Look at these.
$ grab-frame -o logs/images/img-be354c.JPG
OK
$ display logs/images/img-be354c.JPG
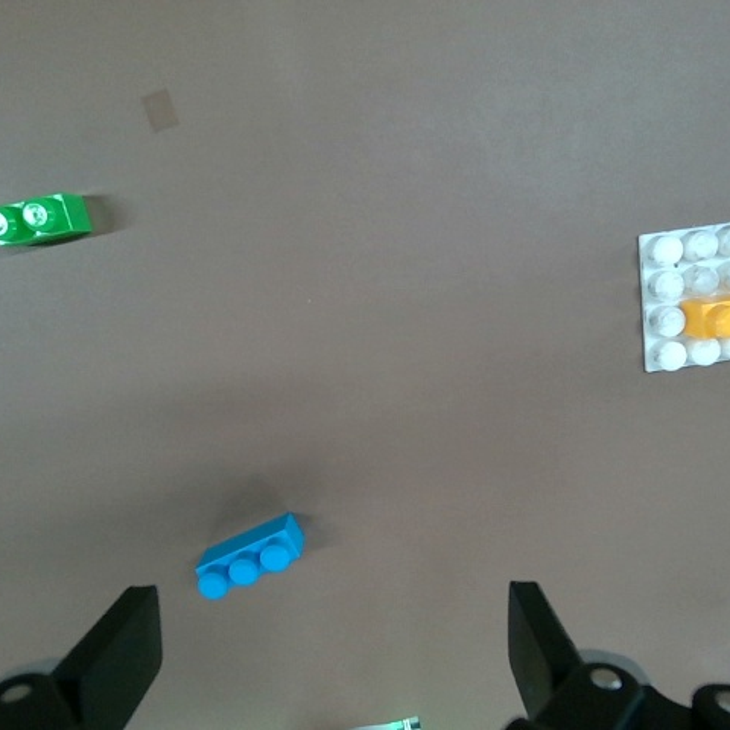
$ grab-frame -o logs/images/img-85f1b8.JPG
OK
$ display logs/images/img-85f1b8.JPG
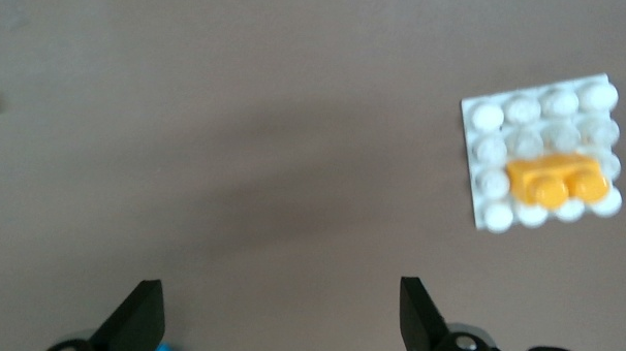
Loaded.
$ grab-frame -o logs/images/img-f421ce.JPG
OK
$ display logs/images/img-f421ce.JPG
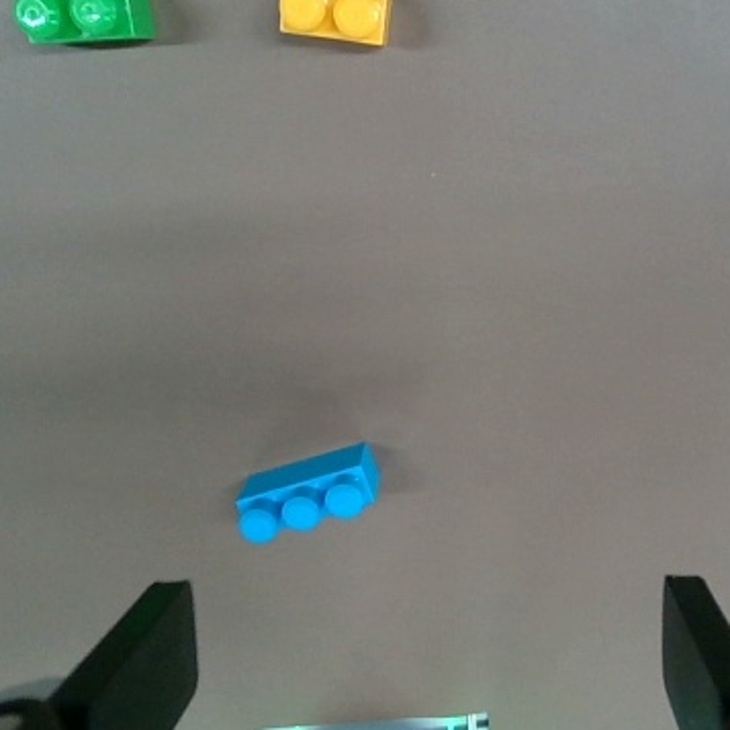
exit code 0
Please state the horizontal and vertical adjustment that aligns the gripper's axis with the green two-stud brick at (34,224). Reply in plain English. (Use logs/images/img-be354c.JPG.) Adjust 0.259 m left and 0.152 m up.
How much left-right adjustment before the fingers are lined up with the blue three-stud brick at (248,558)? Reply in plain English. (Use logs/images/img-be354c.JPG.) It's 0.104 m left.
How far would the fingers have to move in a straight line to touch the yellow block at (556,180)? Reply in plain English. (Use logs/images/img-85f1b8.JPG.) 0.267 m away.
